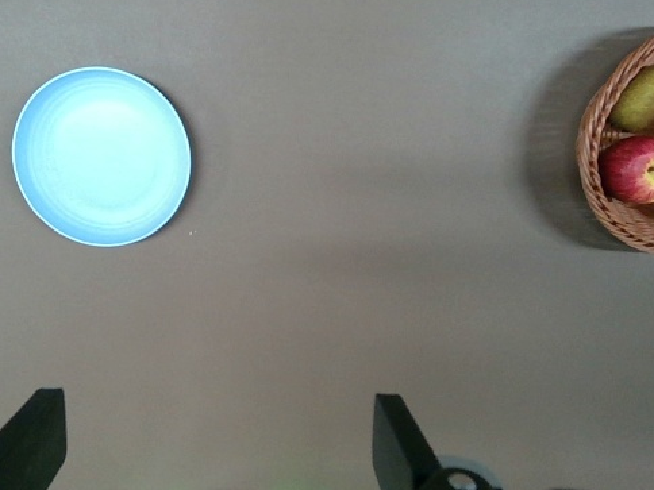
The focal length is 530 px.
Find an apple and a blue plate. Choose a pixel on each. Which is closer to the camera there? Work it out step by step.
Apple: at (641, 170), depth ≈ 52.8 cm
Blue plate: at (103, 158), depth ≈ 59.7 cm
Compare the depths: 52.8 < 59.7
Closer to the camera: apple
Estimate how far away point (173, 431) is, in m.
0.68
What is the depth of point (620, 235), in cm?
55.5
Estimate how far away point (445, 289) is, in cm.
63.4
